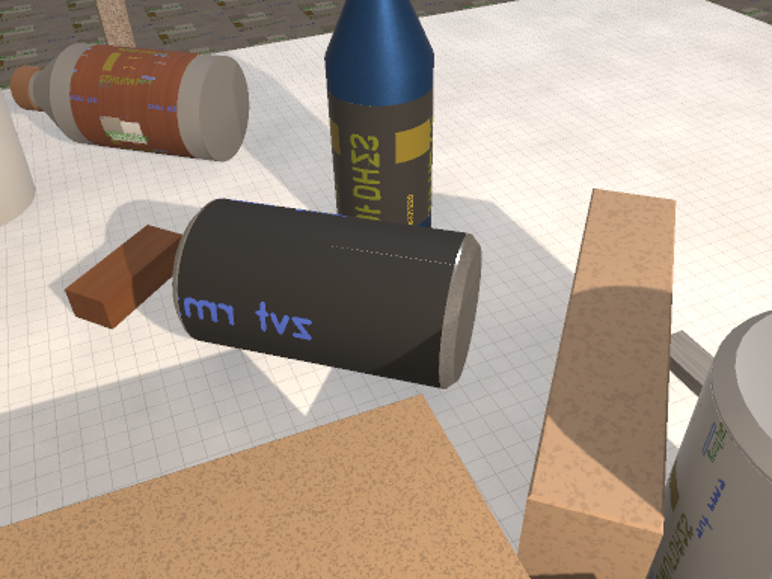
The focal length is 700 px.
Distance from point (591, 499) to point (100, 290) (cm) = 25.4
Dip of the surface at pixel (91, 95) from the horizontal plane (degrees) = 64
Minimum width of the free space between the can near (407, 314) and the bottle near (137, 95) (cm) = 11.5
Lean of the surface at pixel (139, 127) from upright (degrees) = 3
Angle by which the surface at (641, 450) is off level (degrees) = 0
